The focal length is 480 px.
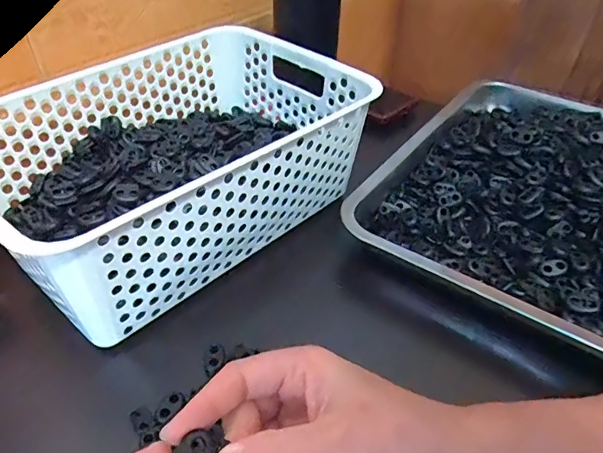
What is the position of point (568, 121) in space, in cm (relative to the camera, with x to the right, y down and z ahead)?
(28.9, -11.4, 53.6)

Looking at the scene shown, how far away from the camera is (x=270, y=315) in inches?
17.46

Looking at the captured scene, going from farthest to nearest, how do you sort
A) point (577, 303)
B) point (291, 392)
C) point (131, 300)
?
point (577, 303) > point (131, 300) > point (291, 392)

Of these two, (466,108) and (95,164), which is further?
(466,108)

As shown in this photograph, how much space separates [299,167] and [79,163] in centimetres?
21.2

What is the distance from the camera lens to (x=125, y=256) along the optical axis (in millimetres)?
295

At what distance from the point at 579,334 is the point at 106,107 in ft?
1.446

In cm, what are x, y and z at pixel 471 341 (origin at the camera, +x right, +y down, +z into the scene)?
(12.8, 8.7, 36.8)

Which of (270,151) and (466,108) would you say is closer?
(270,151)

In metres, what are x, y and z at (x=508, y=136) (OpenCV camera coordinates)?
(0.206, -0.090, 0.489)

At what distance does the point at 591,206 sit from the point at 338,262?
0.220 meters

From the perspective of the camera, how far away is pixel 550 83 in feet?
3.407

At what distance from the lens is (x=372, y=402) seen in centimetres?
21.4

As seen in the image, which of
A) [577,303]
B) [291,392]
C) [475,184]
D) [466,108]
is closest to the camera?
[291,392]

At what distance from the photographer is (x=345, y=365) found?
0.235 m

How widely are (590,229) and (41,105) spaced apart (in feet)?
1.599

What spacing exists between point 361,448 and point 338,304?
0.804ft

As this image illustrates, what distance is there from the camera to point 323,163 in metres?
0.410

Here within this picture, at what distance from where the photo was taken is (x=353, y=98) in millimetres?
447

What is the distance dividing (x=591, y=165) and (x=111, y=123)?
0.457m

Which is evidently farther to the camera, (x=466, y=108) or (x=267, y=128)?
(x=466, y=108)

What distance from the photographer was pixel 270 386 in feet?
0.745

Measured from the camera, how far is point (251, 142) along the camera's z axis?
46.6 cm
